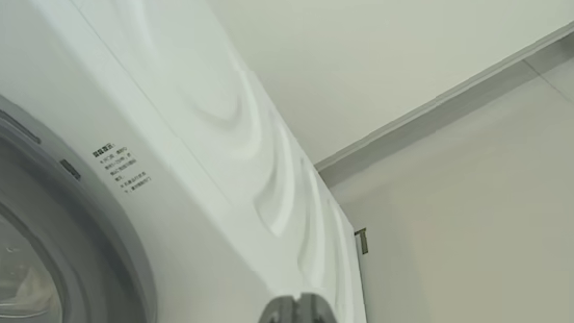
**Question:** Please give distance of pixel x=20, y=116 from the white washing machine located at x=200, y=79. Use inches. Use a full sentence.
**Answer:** The distance separating pixel x=20, y=116 and the white washing machine located at x=200, y=79 is roughly 8.5 in.

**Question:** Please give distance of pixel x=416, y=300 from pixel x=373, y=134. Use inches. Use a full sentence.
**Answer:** The distance separating pixel x=416, y=300 and pixel x=373, y=134 is roughly 18.3 in.

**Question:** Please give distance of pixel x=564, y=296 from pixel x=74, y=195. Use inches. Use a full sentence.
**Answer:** The distance separating pixel x=564, y=296 and pixel x=74, y=195 is roughly 22.8 in.

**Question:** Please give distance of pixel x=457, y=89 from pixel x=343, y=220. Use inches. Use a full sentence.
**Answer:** The distance separating pixel x=457, y=89 and pixel x=343, y=220 is roughly 16.4 in.

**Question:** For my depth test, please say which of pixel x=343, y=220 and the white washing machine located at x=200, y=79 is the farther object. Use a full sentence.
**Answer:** Between pixel x=343, y=220 and the white washing machine located at x=200, y=79, the one lying at greater depth is pixel x=343, y=220.

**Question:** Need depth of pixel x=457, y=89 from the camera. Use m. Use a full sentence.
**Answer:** From the viewpoint of this photo, pixel x=457, y=89 is 1.115 m away.

